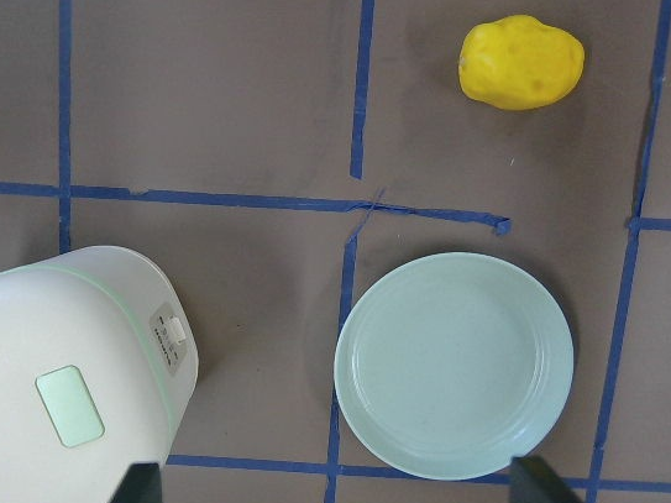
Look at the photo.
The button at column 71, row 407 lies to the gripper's left.
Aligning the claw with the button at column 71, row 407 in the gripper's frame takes 0.135 metres to the left and 0.037 metres down.
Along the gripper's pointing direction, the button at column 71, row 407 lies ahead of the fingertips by 0.159 metres.
